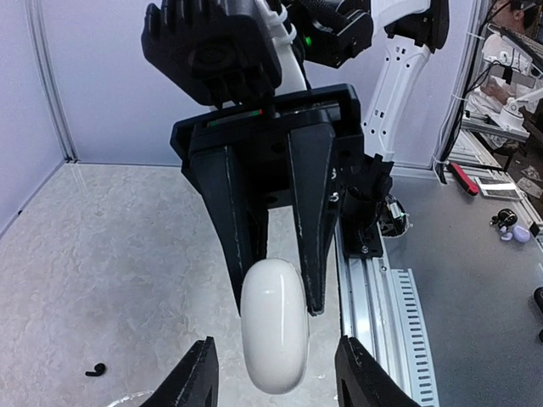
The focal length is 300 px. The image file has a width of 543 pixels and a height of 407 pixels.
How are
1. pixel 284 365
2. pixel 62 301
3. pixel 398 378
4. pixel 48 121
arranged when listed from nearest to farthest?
pixel 284 365 → pixel 398 378 → pixel 62 301 → pixel 48 121

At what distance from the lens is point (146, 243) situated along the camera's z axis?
1.616 feet

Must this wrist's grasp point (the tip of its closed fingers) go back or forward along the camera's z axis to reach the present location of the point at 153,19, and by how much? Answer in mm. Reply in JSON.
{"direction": "back", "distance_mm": 27}

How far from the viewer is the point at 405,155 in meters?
0.69

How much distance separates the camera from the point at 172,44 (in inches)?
2.88

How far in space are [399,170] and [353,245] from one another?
301 mm

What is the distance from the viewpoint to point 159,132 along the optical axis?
27.61 inches

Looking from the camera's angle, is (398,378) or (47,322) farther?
(47,322)

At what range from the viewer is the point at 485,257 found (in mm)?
477

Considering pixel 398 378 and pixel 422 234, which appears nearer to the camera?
pixel 398 378

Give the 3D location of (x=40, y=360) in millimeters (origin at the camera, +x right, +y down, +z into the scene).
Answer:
(-339, 229, 302)

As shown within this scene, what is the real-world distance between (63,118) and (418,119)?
931mm

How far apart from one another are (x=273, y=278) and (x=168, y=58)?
79 millimetres

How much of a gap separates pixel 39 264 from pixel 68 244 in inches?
2.85

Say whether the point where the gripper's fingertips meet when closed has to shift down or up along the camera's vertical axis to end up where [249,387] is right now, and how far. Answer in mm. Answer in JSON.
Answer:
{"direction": "down", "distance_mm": 175}

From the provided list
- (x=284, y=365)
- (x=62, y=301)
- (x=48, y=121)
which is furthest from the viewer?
(x=48, y=121)

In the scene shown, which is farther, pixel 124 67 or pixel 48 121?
pixel 48 121

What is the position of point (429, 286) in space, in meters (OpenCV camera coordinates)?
(0.258, 0.135, 0.434)

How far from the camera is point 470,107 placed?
1.04 meters

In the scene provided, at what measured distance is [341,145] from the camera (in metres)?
0.15

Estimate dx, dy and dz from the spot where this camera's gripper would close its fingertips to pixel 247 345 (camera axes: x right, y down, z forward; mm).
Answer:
(-10, -1, 2)

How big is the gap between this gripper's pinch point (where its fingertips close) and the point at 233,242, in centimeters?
4.8

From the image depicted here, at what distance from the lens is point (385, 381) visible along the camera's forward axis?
0.207ft

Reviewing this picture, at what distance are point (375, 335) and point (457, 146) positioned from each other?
2.377 ft

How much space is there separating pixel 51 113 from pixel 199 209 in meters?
0.54

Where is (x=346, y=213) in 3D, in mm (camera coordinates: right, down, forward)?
(134, 17, 529)

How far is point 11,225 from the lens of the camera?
19.97 inches
